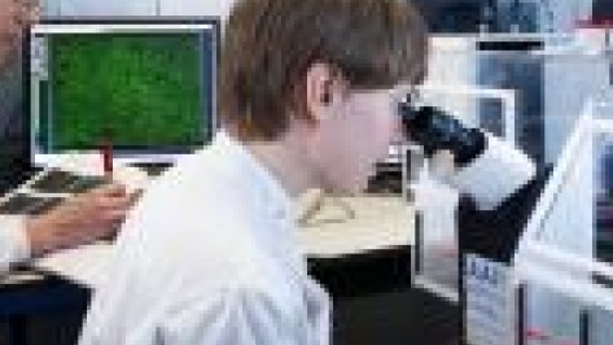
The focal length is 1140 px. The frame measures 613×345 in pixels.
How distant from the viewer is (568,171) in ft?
4.38

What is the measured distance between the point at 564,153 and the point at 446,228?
0.23m

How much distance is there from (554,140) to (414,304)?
551 millimetres

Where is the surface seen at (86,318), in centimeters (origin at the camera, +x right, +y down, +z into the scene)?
(-23, 15, 118)

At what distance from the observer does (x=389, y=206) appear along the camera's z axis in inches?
102

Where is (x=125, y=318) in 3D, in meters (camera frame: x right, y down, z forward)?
(-0.17, 0.13, 1.06)

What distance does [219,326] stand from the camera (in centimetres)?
98

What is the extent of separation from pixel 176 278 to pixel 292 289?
11 centimetres

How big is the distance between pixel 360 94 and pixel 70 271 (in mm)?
881

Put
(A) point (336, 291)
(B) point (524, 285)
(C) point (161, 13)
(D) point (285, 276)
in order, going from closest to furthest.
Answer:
1. (D) point (285, 276)
2. (B) point (524, 285)
3. (A) point (336, 291)
4. (C) point (161, 13)

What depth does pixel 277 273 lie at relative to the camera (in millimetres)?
1051

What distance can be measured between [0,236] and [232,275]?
98 cm

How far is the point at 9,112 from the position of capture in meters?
2.88

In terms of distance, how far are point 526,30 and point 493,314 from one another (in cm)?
155

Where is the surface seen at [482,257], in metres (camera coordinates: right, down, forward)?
(0.21, 0.10, 1.38)

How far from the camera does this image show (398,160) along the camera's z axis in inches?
104

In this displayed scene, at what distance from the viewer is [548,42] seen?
191cm

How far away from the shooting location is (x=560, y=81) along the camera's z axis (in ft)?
4.98

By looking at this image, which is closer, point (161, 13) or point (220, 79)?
point (220, 79)

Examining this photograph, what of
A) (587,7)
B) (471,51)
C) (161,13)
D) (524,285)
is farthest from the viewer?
(161,13)

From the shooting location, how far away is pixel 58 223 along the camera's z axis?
1.97 m

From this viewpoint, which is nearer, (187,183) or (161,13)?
(187,183)

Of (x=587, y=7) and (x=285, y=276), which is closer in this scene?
(x=285, y=276)
